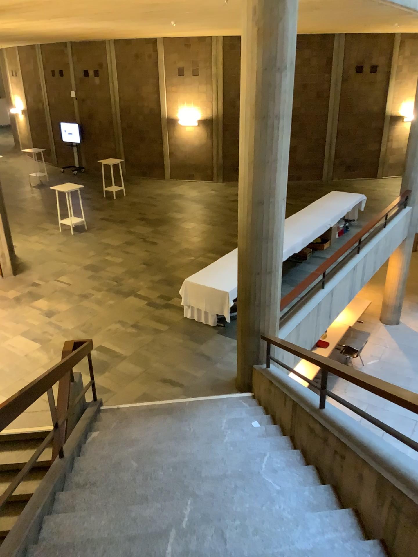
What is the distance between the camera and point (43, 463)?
11.4 ft

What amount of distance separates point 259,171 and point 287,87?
87cm

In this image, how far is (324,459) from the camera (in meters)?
3.30

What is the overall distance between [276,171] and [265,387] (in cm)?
223

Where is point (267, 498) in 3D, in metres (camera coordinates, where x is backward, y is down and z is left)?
(-3.09, 1.51, -0.40)

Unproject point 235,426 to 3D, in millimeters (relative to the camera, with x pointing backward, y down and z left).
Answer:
(-4586, 1523, -267)

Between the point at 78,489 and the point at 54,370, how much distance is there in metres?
0.87

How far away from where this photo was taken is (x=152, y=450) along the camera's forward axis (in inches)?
160

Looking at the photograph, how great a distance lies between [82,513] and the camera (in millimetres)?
2957

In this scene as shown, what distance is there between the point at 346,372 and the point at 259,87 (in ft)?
9.67

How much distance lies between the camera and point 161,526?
2758 mm

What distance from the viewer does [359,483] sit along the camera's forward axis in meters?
2.72

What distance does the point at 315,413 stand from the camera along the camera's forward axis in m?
3.51

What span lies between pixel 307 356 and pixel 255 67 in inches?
111

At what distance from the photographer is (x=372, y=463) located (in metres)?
2.59

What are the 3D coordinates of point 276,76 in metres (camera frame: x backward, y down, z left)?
(-4.50, -1.91, -0.66)

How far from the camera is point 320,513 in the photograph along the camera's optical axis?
2.84 m
